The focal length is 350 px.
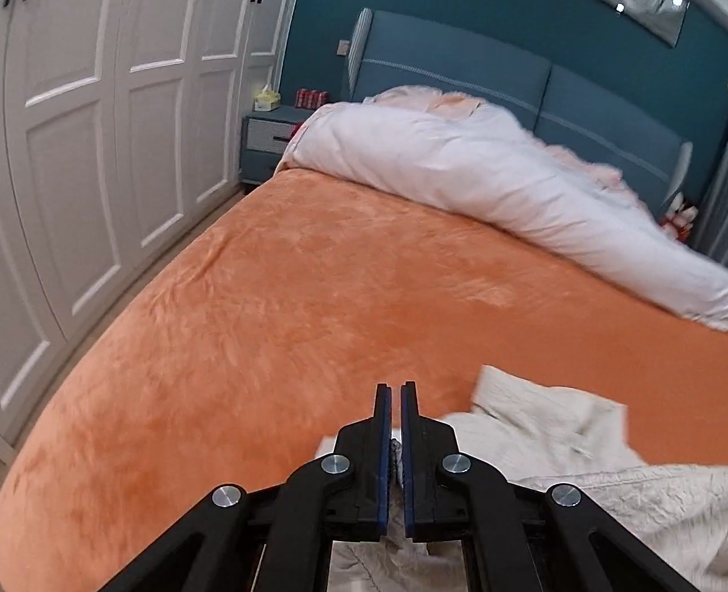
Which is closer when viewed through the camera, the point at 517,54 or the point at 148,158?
the point at 148,158

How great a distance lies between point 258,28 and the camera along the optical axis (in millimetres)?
1285

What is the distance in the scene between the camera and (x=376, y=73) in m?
1.42

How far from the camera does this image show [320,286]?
554mm

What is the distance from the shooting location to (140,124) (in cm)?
89.9

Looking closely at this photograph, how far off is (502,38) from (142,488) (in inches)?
77.20

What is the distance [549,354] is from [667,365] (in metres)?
0.38

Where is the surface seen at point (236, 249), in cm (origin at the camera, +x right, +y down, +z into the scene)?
(-22.6, -8.2, 58.8)

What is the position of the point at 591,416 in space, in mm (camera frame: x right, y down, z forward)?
(303, 161, 377)

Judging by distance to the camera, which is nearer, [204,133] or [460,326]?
[460,326]

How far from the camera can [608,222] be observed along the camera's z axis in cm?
75.5

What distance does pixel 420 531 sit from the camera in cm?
6.4

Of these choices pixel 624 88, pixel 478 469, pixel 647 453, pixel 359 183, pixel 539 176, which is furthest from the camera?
pixel 624 88

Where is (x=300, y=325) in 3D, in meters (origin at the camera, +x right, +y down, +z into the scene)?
(-0.089, 0.040, 0.480)

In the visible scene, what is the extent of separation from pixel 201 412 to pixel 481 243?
695 millimetres

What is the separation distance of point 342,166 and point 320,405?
27.09 inches

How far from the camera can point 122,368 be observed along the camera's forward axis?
1.158 ft

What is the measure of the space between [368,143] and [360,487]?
2.927 feet

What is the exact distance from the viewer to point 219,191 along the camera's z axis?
1.59m

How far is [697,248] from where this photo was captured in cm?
141.4

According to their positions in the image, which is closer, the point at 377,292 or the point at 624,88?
the point at 377,292

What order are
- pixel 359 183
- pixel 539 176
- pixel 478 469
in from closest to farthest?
pixel 478 469 → pixel 539 176 → pixel 359 183

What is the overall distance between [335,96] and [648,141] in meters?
1.72
